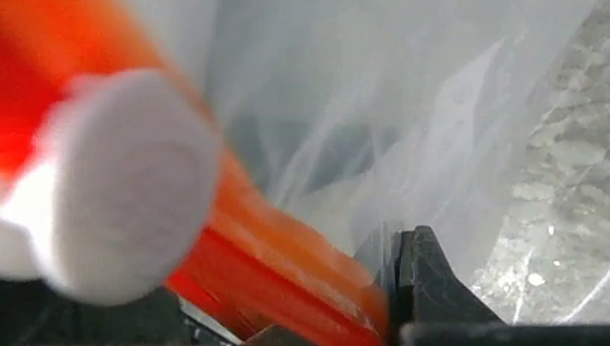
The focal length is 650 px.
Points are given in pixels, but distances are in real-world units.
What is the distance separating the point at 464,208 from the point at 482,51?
0.089 m

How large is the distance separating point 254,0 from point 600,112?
213 millimetres

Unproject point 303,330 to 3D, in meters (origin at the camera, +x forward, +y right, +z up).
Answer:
(0.087, 0.000, -0.021)

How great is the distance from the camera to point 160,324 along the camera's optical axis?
18.5cm

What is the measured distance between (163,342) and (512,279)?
8.61 inches

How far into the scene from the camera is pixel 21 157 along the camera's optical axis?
7.7 cm

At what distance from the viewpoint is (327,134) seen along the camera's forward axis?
366 mm

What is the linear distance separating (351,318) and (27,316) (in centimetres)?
8.7

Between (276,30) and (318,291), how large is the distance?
314 millimetres

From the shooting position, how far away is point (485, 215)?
349 millimetres

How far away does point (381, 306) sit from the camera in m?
0.095

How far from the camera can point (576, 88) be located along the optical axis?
1.019 feet

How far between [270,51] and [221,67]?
1.17 inches

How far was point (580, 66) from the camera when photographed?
30.8 cm

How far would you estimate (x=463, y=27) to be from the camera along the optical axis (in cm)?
36.1

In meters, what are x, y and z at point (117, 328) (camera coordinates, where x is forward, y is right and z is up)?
(0.170, -0.044, -0.038)

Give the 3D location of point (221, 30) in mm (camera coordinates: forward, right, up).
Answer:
(395, -47, 84)

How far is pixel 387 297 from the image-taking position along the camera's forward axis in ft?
0.322
